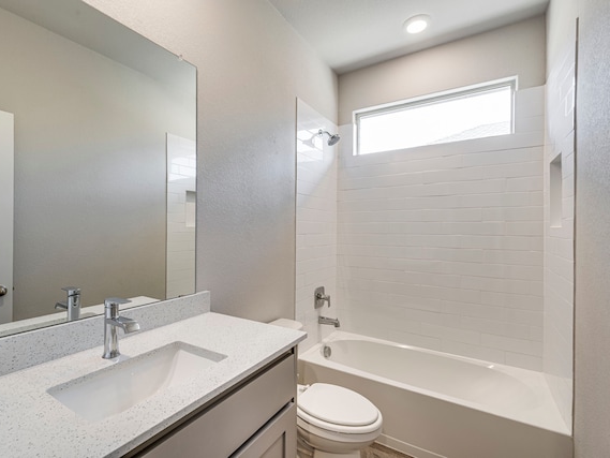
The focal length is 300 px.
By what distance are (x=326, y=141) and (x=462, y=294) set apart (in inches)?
64.8

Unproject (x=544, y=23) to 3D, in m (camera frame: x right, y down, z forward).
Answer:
(1.60, -1.38, 2.08)

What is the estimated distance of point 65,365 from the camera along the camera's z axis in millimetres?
854

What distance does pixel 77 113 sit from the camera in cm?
101

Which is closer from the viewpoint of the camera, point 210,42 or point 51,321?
point 51,321

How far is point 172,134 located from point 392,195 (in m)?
1.83

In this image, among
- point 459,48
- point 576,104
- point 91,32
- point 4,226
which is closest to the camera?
point 4,226

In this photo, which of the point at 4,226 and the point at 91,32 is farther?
the point at 91,32

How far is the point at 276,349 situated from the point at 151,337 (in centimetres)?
49

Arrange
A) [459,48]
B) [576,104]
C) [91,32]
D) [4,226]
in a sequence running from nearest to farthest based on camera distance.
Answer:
[4,226], [91,32], [576,104], [459,48]

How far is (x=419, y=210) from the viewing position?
2.47 metres

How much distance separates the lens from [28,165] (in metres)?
0.89

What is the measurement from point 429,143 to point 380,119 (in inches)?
20.1

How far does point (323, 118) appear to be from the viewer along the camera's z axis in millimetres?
2566

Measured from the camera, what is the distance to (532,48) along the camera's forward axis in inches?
83.4

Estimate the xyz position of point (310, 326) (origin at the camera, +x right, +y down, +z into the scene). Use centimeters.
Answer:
(4, 77, 237)

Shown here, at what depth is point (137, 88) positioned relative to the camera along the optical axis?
47.9 inches

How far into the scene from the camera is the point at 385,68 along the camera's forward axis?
2.60 metres

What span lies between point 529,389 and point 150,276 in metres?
2.31

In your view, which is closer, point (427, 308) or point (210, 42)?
point (210, 42)

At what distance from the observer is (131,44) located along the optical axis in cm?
115

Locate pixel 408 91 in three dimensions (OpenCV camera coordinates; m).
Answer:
(0.85, -1.14, 2.52)

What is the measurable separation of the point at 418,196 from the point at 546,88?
1035mm
